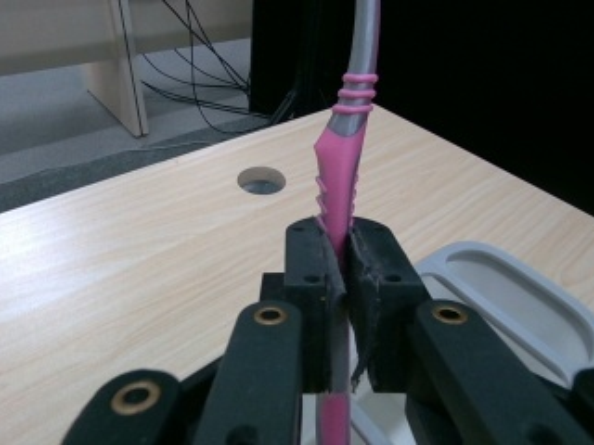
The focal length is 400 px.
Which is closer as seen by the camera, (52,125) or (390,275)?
(390,275)

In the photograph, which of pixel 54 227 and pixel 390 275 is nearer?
pixel 390 275

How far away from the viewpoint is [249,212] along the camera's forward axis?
378 mm

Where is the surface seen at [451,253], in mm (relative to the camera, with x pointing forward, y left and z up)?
(190, -73, -14)

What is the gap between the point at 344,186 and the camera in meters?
0.094

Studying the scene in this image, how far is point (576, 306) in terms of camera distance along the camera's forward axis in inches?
6.72

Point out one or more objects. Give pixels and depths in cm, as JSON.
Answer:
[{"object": "pink handle", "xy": [336, 175], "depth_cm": 9.3}]

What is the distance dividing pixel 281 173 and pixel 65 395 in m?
0.275

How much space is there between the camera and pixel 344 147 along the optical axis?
9.3cm

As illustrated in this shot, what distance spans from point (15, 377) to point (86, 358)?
3.8 cm

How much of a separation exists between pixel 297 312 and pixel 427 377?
25mm

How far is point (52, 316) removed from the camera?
274mm

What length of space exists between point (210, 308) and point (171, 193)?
143mm

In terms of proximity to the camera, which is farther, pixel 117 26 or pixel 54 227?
pixel 117 26

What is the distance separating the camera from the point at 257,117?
6.184 feet

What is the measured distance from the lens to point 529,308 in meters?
0.181

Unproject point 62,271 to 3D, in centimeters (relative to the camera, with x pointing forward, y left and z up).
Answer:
(30.4, 17.7, -3.7)

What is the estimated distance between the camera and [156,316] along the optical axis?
11.10 inches
